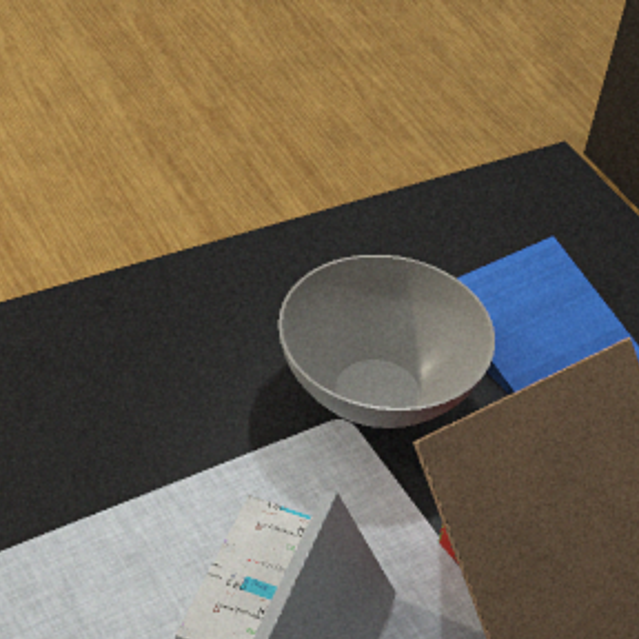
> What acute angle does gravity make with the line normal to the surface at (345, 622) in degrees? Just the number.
60
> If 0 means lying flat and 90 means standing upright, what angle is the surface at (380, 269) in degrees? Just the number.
73
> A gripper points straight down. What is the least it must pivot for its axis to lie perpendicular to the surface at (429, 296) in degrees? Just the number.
64
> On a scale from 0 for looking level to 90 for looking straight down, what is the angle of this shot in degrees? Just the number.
45
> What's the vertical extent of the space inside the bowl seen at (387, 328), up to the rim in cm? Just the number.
6.4
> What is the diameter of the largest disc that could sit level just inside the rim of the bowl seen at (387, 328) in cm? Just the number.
14.7
